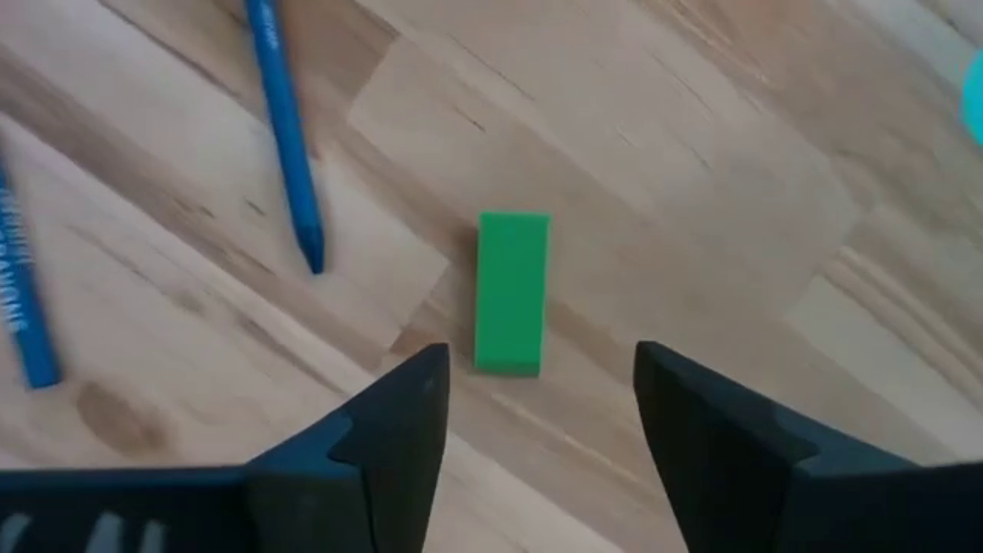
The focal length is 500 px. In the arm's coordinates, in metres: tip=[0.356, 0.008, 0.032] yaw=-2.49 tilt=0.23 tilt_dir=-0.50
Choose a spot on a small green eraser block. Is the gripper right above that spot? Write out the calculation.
Small green eraser block: pixel (510, 289)
Spot straight below the gripper: (550, 323)
Error right in the picture: about -0.011 m
Error up in the picture: about 0.010 m
Picture right, in the arm's axes = (cos(yaw), sin(yaw)) = (cos(-2.49), sin(-2.49)) = (-0.795, -0.606)
Picture up, in the arm's axes = (-sin(yaw), cos(yaw)) = (0.606, -0.795)
Move = error right * picture right + error up * picture up = -0.011 * (-0.795, -0.606) + 0.010 * (0.606, -0.795) = (0.015, -0.001) m
Goal = tip + move = (0.356, 0.008) + (0.015, -0.001) = (0.371, 0.007) m
Distance to move = sqrt(0.015^2 + (-0.001)^2) = 0.015 m
Lined up (within 0.02 m)? 0.015 < 0.02, so yes
